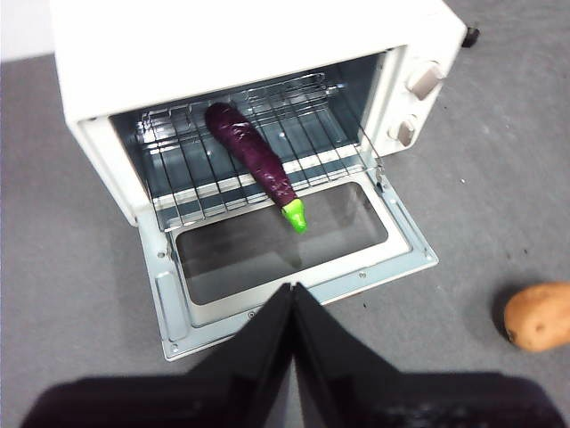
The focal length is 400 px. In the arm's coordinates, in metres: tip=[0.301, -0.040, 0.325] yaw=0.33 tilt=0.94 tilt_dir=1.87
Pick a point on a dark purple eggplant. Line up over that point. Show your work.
Dark purple eggplant: at (251, 153)
Spot straight below the gripper: (283, 426)
Offset right in the picture ≈ -0.034 m
Offset up in the picture ≈ 0.230 m
Picture right, in the arm's axes = (cos(yaw), sin(yaw)) = (cos(0.33), sin(0.33)) = (0.946, 0.324)
Picture up, in the arm's axes = (-sin(yaw), cos(yaw)) = (-0.324, 0.946)
Move = offset right * picture right + offset up * picture up = -0.034 * (0.946, 0.324) + 0.230 * (-0.324, 0.946) = (-0.107, 0.207) m
New position = tip + move = (0.301, -0.040) + (-0.107, 0.207) = (0.194, 0.167) m
Distance to move = sqrt((-0.107)^2 + 0.207^2) = 0.233 m
Lined up before the move (within 0.02 m)? 0.233 >= 0.02, so no
